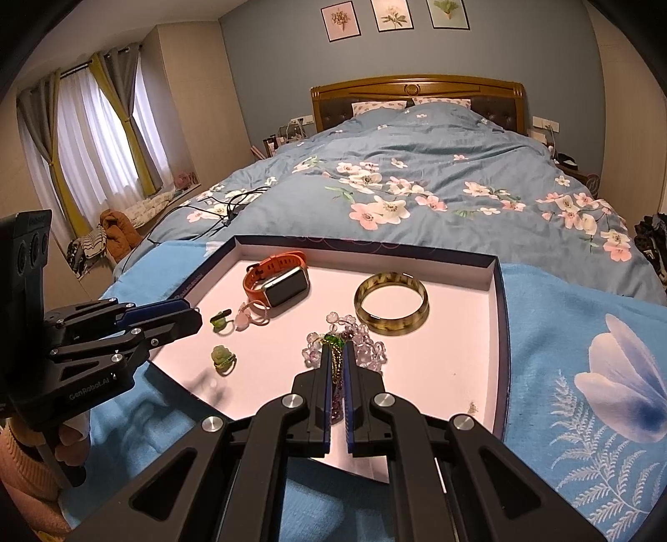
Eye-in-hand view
Operator: The point at x=487, y=262 vs the point at x=462, y=352: how much deeper into the scene is the first? Answer in inches. Roughly is fine. Leave out the unit.
Robot: 1
Operator: The point at x=326, y=281 vs the point at x=306, y=455: how much deeper into the scene is the first? Answer in inches. Roughly is fine. Leave out the unit.
Robot: 7
Operator: The point at x=236, y=295 vs the point at x=461, y=346: how much deeper into the scene is the first? Answer in inches. Roughly is fine. Leave out the unit.
Robot: 4
